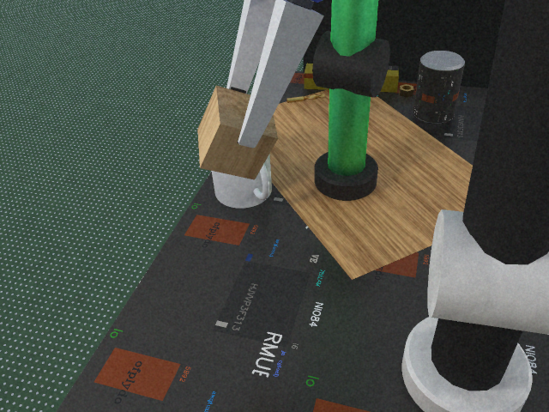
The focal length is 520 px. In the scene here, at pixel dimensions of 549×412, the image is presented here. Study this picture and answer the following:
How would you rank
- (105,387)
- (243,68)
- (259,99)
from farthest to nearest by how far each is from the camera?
(105,387), (243,68), (259,99)

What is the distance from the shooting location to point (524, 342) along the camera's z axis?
58.4 cm

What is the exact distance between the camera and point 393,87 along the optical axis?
3.361 ft

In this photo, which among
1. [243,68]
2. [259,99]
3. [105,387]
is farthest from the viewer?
[105,387]

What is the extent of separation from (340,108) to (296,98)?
322 millimetres

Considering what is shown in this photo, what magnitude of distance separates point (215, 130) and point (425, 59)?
0.586 metres

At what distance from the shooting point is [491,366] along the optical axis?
479 mm

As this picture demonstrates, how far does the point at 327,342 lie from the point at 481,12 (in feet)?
3.102

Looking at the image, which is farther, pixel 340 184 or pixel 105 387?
pixel 340 184

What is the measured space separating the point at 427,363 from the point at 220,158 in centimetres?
29.8

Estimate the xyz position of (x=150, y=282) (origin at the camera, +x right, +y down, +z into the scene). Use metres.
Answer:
(-0.162, 0.100, 0.679)

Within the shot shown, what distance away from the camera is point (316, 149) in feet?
2.928

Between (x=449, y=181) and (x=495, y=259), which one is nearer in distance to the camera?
(x=495, y=259)

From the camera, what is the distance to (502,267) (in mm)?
402

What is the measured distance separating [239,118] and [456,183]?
485 millimetres

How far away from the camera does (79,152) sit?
101.23 inches

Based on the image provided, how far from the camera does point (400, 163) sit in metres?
0.851

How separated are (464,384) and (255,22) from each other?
0.393 meters

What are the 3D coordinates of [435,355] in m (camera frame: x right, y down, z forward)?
(0.162, 0.150, 0.522)

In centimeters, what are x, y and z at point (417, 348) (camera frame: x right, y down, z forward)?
(15.0, 14.9, 54.5)

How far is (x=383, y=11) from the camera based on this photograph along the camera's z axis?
1257mm

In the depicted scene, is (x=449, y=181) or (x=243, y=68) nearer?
(x=243, y=68)

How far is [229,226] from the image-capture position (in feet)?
2.478
